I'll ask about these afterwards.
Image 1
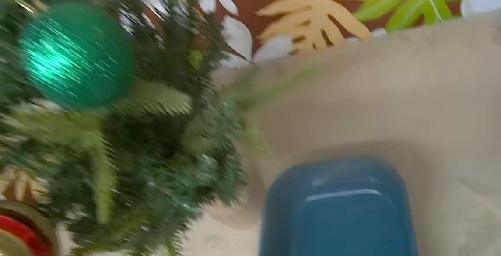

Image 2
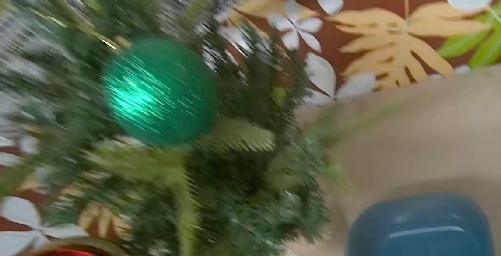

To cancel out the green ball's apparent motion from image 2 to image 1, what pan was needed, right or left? left
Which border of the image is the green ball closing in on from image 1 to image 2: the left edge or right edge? right edge
